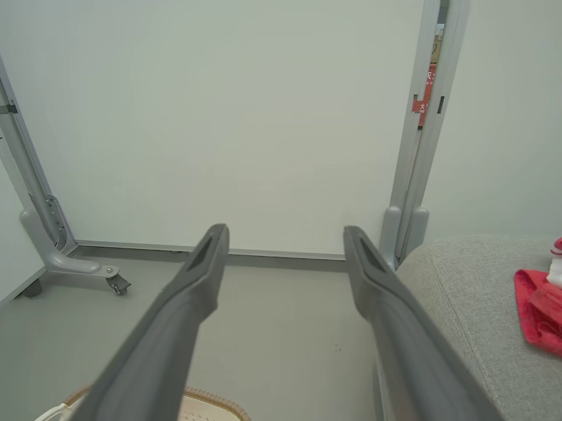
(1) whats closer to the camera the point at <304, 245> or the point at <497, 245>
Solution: The point at <497, 245>
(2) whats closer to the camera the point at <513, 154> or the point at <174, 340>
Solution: The point at <174, 340>
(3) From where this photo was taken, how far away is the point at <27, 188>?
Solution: 29 inches
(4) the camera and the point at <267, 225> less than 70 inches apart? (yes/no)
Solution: Yes
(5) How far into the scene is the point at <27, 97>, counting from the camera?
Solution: 27 inches
